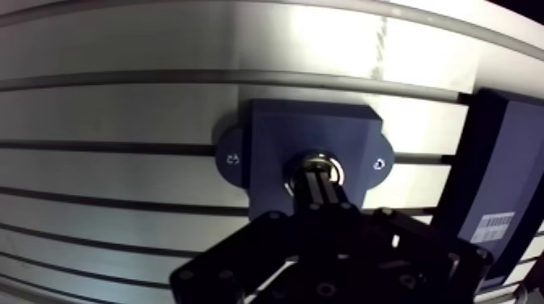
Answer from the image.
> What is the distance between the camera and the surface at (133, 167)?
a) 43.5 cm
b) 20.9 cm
b) 20.9 cm
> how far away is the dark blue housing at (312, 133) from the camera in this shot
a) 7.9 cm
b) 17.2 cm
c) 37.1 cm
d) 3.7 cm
b) 17.2 cm
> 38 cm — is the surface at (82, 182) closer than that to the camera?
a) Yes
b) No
a) Yes
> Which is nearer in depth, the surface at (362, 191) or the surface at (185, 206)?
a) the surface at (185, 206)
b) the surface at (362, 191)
b) the surface at (362, 191)
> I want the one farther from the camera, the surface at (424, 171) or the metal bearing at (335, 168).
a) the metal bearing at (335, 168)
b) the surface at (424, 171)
b) the surface at (424, 171)
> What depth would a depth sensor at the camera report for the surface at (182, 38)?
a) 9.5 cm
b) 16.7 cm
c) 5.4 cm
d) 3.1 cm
b) 16.7 cm
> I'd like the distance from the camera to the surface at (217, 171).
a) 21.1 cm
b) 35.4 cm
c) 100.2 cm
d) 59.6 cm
a) 21.1 cm
